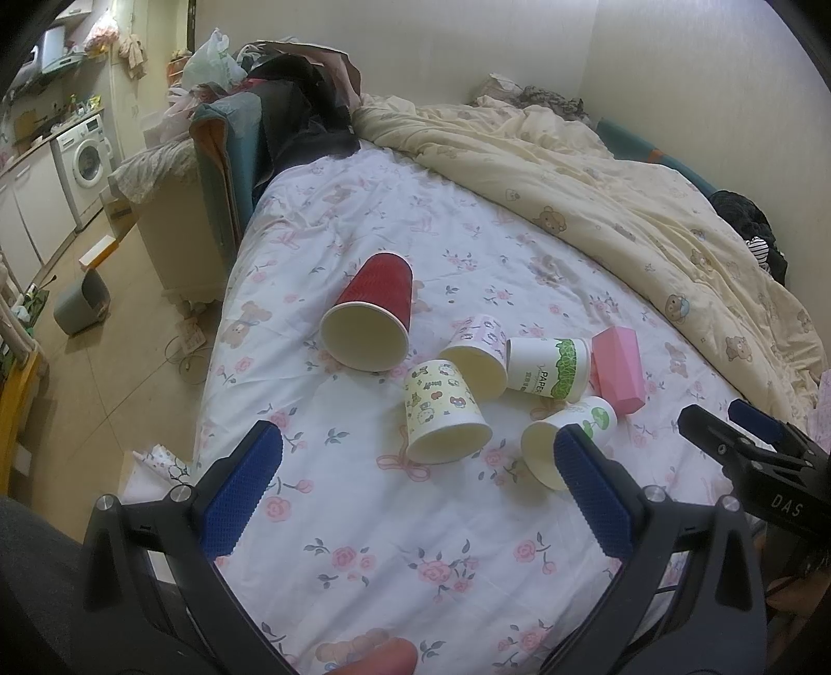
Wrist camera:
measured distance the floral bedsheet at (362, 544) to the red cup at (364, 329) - 18 centimeters
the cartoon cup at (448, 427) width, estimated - 6 centimeters
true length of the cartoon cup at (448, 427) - 9 centimeters
